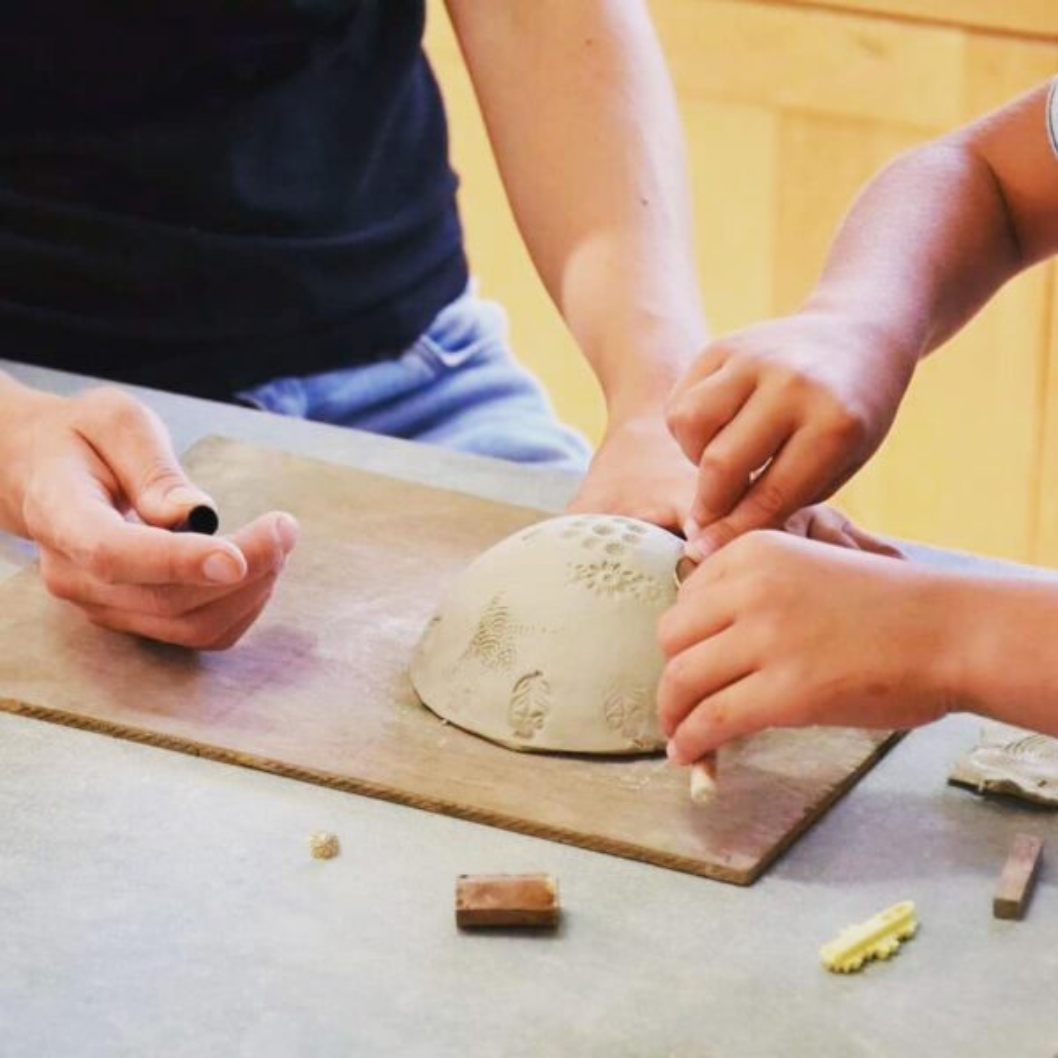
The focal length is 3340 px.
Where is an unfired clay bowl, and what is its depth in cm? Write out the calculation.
Position in the image: (556, 639)
Edges: (443, 716), (679, 543)
Apparent size = sqrt((679 - 443)^2 + (716 - 543)^2) = 293 px
Actual size ≈ 14.3 cm
Distance = focal length * actual size / apparent size = 3340 * 14.3 / 293 = 163.0 cm
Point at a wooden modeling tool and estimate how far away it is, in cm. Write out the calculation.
Position in the image: (709, 759)
Edges: (685, 556), (706, 803)
Apparent size = sqrt((706 - 685)^2 + (803 - 556)^2) = 248 px
Actual size ≈ 11.3 cm
Distance = focal length * actual size / apparent size = 3340 * 11.3 / 248 = 152.2 cm
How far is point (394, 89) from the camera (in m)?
2.09
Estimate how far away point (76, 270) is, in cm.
198.6
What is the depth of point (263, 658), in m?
1.67
